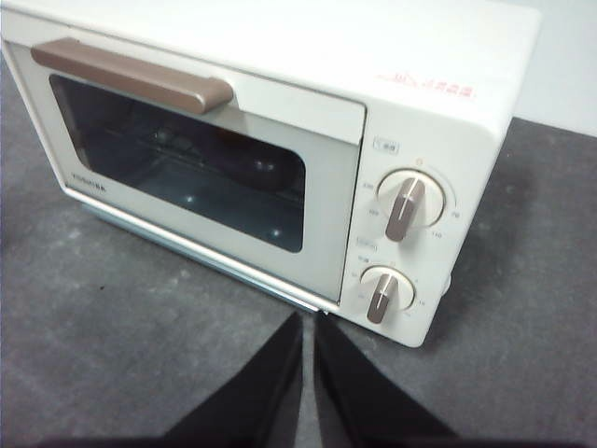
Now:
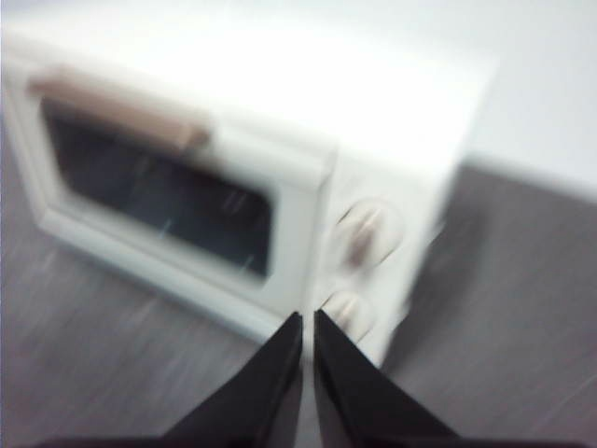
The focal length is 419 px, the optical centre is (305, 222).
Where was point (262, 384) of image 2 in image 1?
on the gripper
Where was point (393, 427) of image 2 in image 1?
on the gripper
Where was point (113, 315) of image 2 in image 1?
[146, 283]
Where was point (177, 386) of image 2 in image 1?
[215, 356]
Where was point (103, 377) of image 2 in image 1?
[139, 347]
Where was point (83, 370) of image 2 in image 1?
[119, 340]
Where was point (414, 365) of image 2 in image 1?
[464, 333]
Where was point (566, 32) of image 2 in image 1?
out of view
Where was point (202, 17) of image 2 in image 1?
out of view
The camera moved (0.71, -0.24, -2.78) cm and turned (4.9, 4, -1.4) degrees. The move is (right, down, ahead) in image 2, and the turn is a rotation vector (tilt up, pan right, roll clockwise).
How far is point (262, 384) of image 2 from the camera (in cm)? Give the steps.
In image 1: it moves with the camera, so can't triangulate
Estimated depth ≈ 8.1 cm
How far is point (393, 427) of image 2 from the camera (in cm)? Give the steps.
In image 1: it moves with the camera, so can't triangulate
Estimated depth ≈ 6.7 cm
